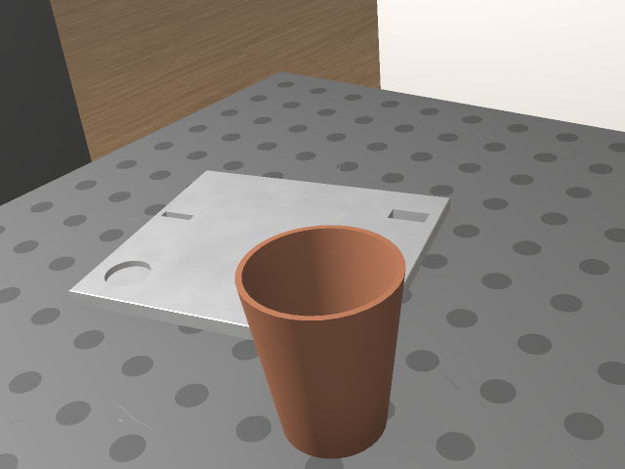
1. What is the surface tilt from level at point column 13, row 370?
0°
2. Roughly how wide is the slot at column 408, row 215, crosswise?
1.2cm
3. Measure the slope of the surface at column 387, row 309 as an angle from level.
83°
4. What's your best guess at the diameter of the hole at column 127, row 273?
3.0cm
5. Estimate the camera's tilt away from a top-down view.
59°
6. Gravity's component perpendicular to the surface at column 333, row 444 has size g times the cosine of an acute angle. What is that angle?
83°
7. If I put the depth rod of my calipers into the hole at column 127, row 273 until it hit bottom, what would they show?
0.5cm
